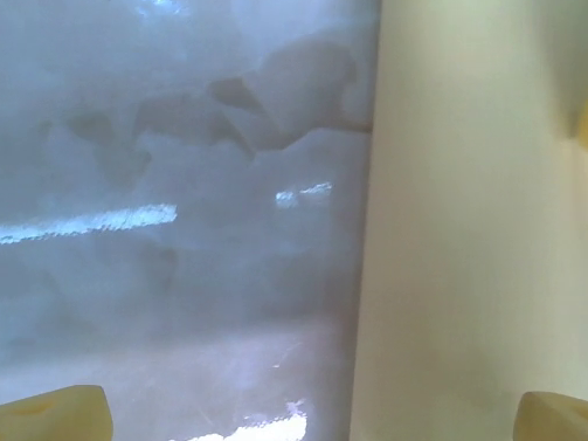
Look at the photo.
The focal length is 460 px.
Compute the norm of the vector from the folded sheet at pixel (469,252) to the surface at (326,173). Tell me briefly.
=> Around 4.7 cm, point to point.
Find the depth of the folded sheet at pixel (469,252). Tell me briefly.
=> Looks like 13.1 cm.
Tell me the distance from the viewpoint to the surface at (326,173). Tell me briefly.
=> 13.0 cm.
